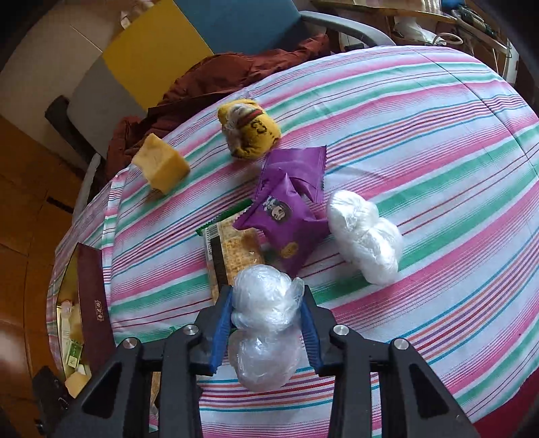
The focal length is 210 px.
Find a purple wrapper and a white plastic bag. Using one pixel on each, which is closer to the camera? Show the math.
Purple wrapper: at (279, 212), depth ≈ 14.3 cm
White plastic bag: at (369, 242), depth ≈ 11.2 cm
Comparison: 11.2 < 14.3
Closer to the camera: white plastic bag
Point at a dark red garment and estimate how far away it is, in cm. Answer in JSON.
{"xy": [219, 75], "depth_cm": 33.7}
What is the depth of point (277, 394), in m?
0.126
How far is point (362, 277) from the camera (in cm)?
13.7
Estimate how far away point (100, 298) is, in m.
0.241
